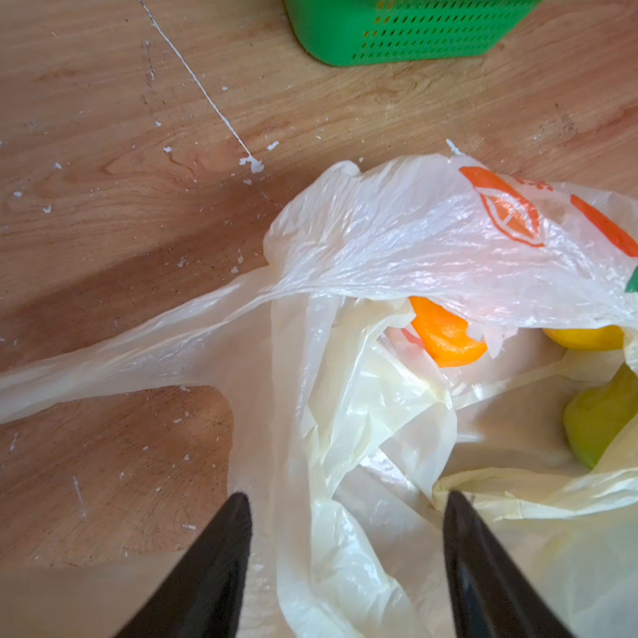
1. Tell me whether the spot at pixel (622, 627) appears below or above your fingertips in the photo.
In the photo, the spot at pixel (622, 627) is below the fingertips.
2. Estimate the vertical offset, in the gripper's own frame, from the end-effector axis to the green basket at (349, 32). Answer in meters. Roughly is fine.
It's 0.14 meters up.
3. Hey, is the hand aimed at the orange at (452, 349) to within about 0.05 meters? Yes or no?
no
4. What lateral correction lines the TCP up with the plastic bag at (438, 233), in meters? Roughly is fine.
It comes to 0.04 meters to the right.
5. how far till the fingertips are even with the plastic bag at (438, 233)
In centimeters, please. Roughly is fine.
10 centimeters along the approach axis.
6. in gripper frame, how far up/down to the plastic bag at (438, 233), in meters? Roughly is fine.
Go 0.04 meters up.
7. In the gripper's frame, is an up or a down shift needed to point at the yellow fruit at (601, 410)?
Shift down.
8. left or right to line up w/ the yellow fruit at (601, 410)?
Right, no doubt.
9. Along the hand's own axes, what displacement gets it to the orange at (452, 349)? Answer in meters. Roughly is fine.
It's 0.07 meters to the right, 0.03 meters down and 0.12 meters forward.
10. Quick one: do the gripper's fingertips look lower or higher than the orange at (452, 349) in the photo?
In the photo, the gripper's fingertips appear lower than the orange at (452, 349).
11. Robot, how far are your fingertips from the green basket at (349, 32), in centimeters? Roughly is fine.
28 centimeters, roughly.
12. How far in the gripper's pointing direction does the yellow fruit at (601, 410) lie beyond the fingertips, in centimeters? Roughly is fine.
Roughly 13 centimeters ahead of the tips.
